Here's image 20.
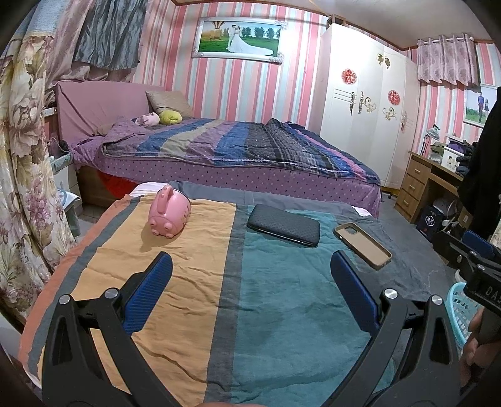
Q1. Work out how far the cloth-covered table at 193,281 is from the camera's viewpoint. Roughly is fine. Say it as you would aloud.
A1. twenty-six centimetres

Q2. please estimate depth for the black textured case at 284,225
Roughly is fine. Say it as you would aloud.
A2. forty centimetres

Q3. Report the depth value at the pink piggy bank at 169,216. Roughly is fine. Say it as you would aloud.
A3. thirty-two centimetres

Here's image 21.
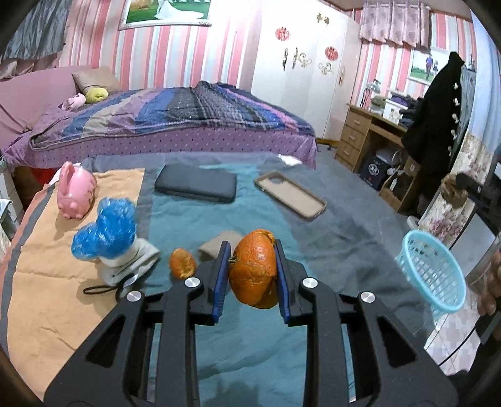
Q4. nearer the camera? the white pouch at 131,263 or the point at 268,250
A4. the point at 268,250

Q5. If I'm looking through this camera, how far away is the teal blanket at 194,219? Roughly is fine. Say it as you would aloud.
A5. thirty centimetres

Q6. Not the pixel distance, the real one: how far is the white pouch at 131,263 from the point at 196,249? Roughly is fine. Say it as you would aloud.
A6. nine centimetres

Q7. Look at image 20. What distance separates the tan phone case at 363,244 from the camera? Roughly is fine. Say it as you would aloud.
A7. thirty-seven centimetres

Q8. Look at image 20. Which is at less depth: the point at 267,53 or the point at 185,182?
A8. the point at 185,182

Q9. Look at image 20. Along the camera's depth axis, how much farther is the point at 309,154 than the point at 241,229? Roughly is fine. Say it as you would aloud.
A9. sixty-five centimetres

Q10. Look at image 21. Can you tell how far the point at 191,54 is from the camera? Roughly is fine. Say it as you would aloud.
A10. one hundred ninety-nine centimetres

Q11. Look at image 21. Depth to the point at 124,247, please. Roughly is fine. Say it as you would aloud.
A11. seventeen centimetres

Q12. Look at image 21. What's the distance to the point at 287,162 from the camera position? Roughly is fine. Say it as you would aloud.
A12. fifty centimetres

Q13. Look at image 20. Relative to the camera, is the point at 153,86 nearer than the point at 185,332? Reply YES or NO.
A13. NO

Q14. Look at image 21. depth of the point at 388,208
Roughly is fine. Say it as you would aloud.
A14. one hundred forty-seven centimetres

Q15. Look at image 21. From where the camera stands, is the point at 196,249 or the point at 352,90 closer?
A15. the point at 196,249

